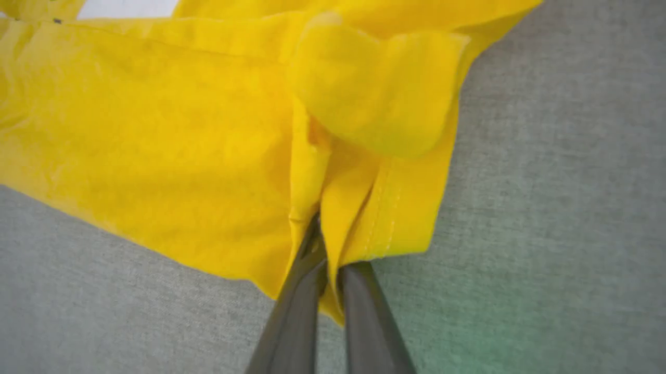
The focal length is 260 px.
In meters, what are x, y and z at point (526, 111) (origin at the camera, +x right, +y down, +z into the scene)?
(0.064, -0.025, 0.082)

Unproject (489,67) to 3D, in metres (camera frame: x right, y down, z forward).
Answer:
(0.054, -0.040, 0.085)

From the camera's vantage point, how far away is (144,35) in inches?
4.19

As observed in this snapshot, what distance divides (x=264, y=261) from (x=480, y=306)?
0.249 feet

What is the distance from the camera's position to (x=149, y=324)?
10.9 centimetres

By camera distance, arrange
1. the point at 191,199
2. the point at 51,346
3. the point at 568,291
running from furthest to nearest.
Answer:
1. the point at 51,346
2. the point at 191,199
3. the point at 568,291

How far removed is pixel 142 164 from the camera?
0.350ft

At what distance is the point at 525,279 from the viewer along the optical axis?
0.080m

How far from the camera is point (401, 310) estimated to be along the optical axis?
3.45 inches

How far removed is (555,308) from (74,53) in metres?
0.222

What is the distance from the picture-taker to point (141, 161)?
10.7cm

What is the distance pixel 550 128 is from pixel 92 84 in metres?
0.186

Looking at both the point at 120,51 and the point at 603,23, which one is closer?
the point at 603,23

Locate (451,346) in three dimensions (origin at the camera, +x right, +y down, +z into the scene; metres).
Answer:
(0.041, 0.054, 0.084)

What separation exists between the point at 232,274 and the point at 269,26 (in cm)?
9.4

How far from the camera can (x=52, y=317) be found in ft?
0.407

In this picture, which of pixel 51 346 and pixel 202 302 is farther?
pixel 51 346

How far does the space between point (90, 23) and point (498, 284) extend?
0.202 meters

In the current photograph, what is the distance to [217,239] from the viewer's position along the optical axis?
101mm

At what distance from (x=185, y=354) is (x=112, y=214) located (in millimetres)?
69

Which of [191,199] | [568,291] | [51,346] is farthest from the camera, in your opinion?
[51,346]

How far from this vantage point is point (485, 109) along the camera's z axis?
84 mm

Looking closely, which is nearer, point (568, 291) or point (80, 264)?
point (568, 291)
